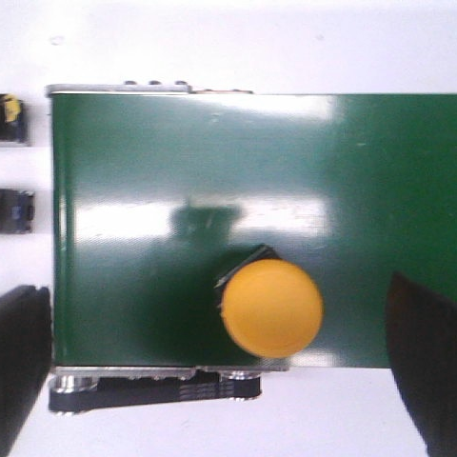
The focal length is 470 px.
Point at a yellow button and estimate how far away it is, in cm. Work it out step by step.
Position in the image: (272, 302)
Edge pixels: (222, 308), (322, 308)
Span in the image = 322 − 222 = 100 px
Real span ≈ 3.6 cm
Depth = focal length × real span / span in the image = 470 × 3.6 / 100 = 16.9 cm
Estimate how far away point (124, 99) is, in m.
0.251
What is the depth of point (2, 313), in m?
0.094
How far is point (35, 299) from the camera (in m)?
0.107
